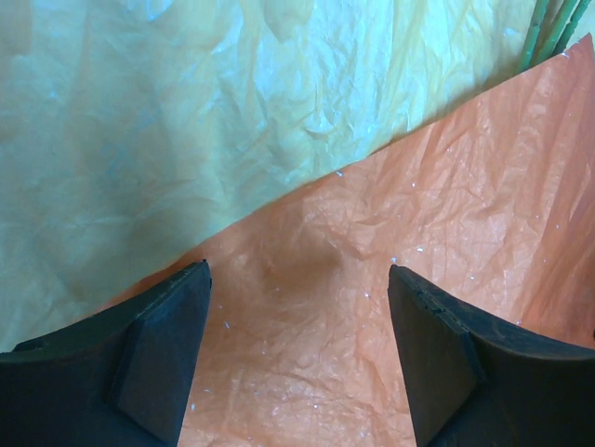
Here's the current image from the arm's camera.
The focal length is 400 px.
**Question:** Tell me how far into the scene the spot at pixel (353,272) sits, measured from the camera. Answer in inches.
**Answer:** 7.0 in

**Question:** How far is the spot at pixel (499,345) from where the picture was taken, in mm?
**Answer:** 71 mm

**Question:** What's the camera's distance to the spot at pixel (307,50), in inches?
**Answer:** 6.2 in

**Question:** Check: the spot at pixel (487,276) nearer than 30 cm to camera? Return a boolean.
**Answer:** true

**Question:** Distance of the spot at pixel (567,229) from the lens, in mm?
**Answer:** 233 mm

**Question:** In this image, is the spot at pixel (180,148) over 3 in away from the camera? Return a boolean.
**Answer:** true

